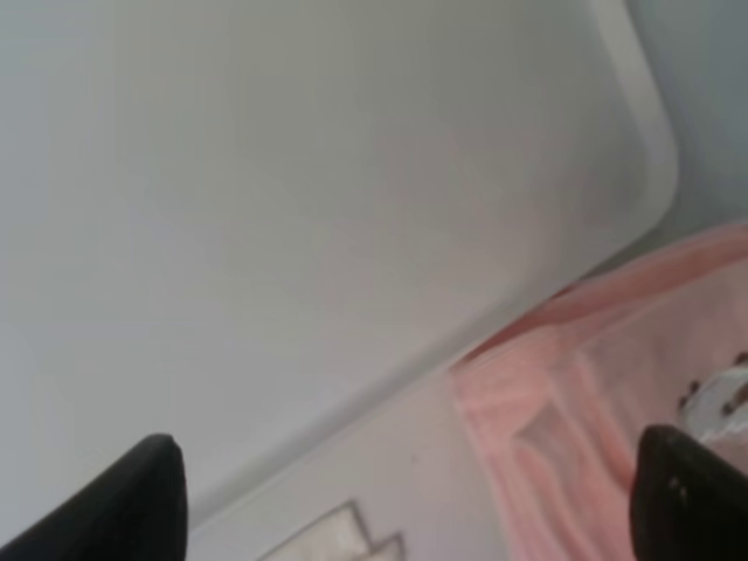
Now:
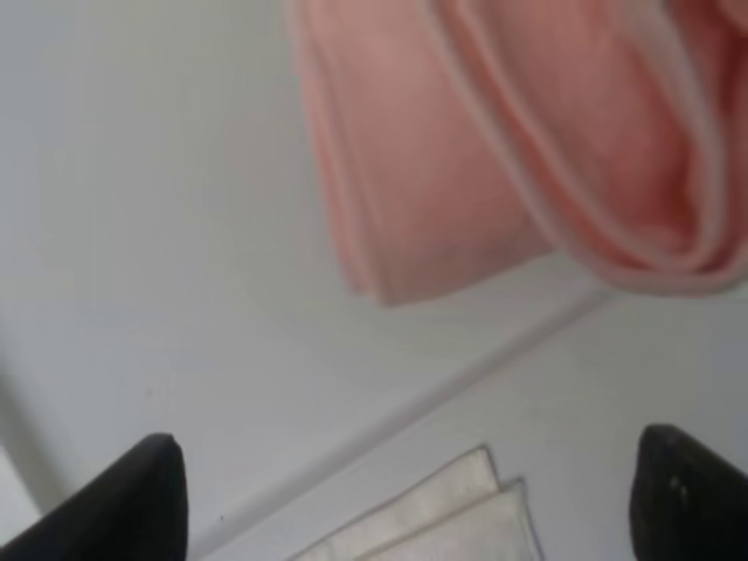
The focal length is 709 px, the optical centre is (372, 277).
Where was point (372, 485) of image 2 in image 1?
out of view
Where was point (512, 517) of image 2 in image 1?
out of view
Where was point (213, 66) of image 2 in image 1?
out of view
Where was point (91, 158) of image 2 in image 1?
out of view
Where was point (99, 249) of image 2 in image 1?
out of view
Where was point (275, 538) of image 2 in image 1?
out of view
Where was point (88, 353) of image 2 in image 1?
out of view
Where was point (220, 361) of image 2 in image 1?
out of view
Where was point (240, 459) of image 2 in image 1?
out of view
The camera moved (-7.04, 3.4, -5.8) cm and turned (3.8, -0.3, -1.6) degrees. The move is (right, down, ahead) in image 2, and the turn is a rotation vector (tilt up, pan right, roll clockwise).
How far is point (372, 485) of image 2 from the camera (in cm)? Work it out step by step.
Same point in image 1: out of view, so can't triangulate
Depth by eye: about 30.3 cm
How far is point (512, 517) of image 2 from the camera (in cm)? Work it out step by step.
Same point in image 1: out of view, so can't triangulate
Depth by eye: about 33.2 cm
